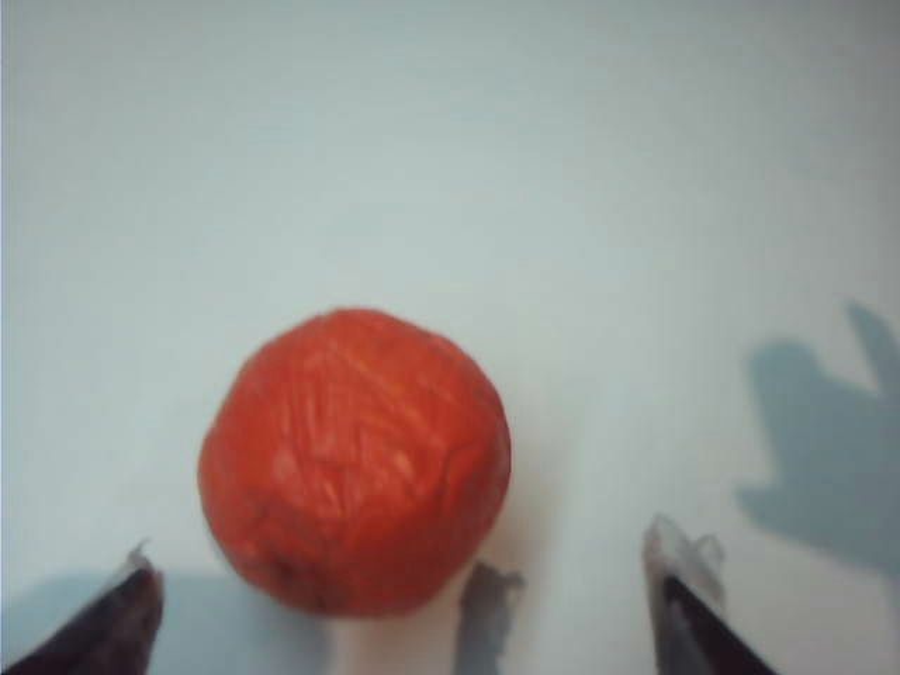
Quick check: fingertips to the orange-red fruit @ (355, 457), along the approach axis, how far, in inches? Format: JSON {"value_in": 1.3}
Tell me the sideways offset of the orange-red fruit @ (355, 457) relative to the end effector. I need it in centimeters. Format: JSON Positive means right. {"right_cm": -1.2}
